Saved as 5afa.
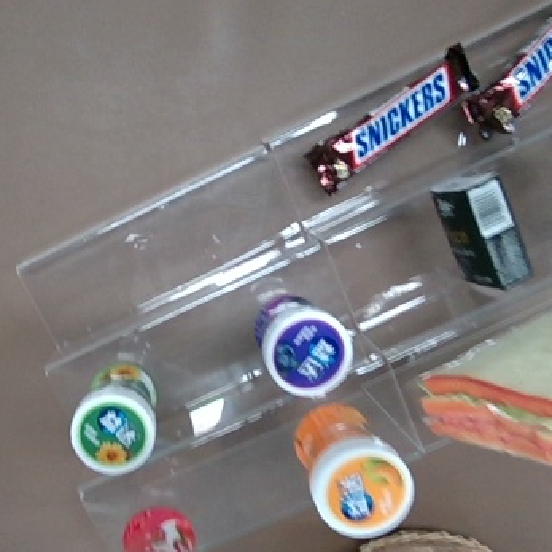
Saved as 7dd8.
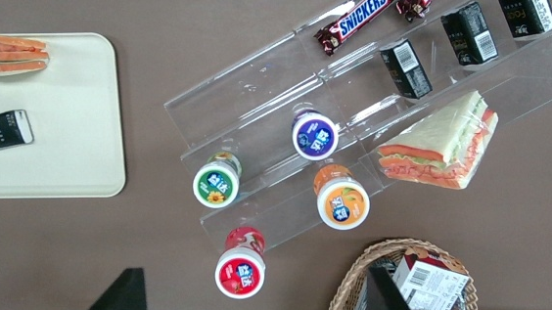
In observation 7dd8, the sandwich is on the right.
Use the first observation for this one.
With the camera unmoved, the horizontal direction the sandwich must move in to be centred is left.
